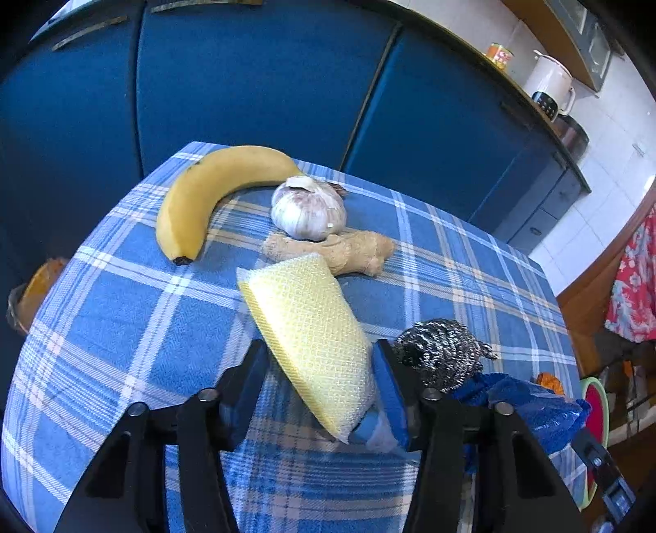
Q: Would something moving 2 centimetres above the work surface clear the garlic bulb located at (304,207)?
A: No
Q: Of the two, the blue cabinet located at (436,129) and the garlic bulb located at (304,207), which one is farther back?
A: The blue cabinet
